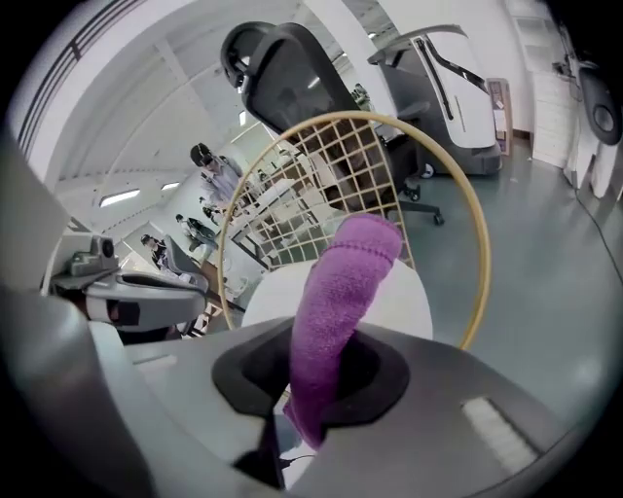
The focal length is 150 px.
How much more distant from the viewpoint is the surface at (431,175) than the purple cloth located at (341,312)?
Looks like 86.4 centimetres.
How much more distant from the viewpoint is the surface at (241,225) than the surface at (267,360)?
Looks like 101.3 centimetres.
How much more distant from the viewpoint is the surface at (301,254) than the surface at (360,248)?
Looks like 117.2 centimetres.
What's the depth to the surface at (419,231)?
74.7 centimetres.
